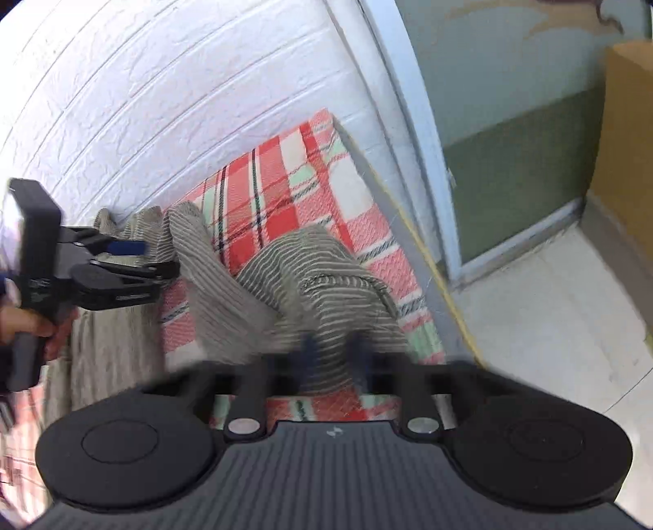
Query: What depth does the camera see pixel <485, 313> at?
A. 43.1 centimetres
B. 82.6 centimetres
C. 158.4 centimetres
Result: B
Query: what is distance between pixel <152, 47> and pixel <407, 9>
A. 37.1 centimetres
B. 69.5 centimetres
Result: A
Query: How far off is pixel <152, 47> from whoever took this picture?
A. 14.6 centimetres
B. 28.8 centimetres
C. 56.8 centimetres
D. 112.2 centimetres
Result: B
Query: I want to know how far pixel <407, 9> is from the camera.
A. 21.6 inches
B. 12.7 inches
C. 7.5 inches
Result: B
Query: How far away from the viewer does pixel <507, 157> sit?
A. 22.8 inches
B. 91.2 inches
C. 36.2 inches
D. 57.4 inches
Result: A
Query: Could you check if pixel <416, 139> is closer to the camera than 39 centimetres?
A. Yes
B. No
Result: B
